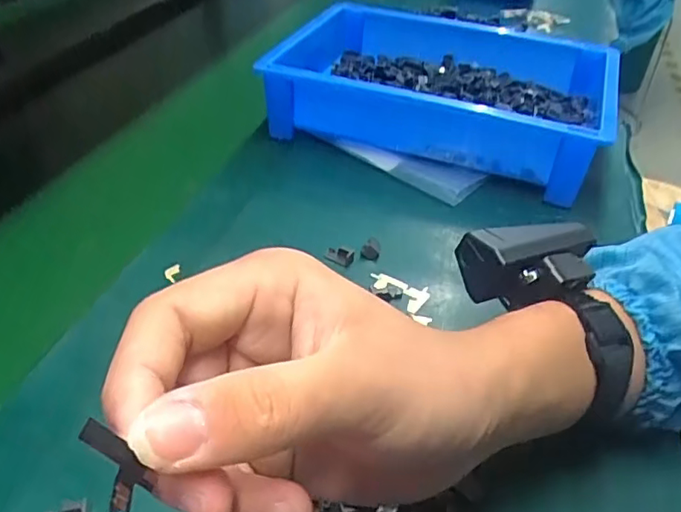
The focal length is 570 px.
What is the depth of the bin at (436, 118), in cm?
56.5
